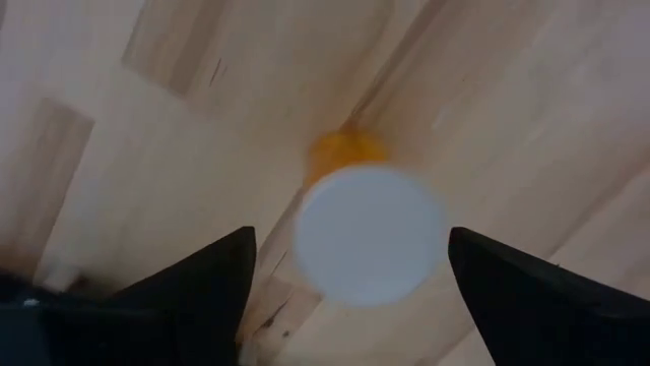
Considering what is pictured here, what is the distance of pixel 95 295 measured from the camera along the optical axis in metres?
0.178

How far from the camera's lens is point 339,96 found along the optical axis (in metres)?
0.144

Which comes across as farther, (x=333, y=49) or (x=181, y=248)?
(x=181, y=248)

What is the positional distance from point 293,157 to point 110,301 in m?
0.103

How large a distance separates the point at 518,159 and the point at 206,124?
14.7 centimetres

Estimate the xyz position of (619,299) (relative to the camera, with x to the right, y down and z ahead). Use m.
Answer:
(0.055, 0.021, 0.062)

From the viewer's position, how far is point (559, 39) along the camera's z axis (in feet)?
0.454

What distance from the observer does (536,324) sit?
0.069 metres

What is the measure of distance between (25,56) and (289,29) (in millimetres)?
107

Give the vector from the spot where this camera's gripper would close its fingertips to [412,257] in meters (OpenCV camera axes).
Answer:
(0.016, 0.002, -0.011)

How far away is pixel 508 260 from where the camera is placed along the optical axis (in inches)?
3.10

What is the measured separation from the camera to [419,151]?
15.5 cm

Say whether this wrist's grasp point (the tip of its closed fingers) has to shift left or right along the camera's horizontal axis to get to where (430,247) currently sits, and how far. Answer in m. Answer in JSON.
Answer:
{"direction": "right", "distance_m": 0.021}

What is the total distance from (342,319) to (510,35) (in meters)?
0.167

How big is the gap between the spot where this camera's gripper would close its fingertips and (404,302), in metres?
0.100

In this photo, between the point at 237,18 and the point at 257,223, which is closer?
the point at 237,18

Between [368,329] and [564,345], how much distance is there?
0.146 m

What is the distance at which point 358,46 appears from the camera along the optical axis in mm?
136

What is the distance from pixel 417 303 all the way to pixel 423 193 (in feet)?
0.397

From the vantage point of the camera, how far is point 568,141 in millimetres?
156

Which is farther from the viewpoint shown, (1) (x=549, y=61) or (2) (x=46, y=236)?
(2) (x=46, y=236)

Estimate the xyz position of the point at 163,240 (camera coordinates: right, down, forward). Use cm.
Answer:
(-8.4, 2.7, 16.7)

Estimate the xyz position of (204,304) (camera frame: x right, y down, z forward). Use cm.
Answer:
(-2.7, 2.6, 7.1)

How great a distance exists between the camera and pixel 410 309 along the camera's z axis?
19.2 cm

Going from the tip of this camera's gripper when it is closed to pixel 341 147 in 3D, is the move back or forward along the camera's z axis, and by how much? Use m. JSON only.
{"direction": "forward", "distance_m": 0.031}
